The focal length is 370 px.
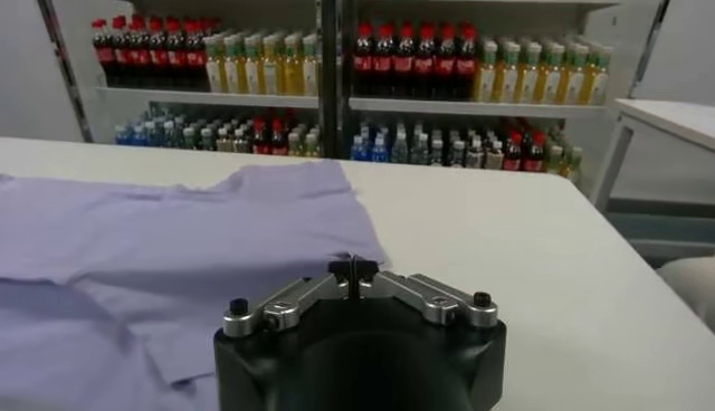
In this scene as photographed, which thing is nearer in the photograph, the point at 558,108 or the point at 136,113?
the point at 558,108

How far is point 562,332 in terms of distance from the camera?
0.944ft

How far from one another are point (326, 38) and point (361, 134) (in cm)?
39.4

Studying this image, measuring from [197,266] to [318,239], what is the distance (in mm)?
119

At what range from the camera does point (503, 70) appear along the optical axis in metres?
1.25

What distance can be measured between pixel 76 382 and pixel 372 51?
1245 mm

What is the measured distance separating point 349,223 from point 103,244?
25.3 centimetres

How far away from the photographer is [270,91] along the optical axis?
135.0 centimetres

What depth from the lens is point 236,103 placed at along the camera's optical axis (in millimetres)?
1348

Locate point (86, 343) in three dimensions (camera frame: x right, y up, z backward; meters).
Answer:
(-0.200, -0.096, -0.267)

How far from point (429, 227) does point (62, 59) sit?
1.50 meters

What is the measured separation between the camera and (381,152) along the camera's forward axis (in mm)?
1400

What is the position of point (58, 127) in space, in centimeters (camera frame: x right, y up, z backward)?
(-179.0, 49.7, -216.8)

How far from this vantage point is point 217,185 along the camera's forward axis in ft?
1.60

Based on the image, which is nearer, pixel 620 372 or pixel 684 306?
pixel 620 372

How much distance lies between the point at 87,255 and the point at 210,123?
133.2 cm

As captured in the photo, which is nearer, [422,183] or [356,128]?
[422,183]

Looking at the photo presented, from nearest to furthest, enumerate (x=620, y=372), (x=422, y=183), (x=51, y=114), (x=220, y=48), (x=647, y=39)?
(x=620, y=372), (x=422, y=183), (x=647, y=39), (x=220, y=48), (x=51, y=114)

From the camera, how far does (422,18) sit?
1447mm

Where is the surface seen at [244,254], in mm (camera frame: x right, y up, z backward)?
(-112, -41, -357)

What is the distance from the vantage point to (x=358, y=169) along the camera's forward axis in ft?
1.83

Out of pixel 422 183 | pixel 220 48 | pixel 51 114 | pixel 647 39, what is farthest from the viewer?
pixel 51 114

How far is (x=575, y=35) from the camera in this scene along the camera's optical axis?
4.748ft
